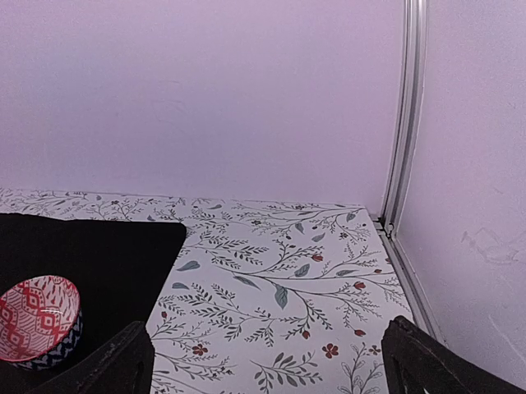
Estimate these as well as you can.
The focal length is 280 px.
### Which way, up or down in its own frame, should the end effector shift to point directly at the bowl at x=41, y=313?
down

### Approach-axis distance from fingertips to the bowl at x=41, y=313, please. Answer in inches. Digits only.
3.4

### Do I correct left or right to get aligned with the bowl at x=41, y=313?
left

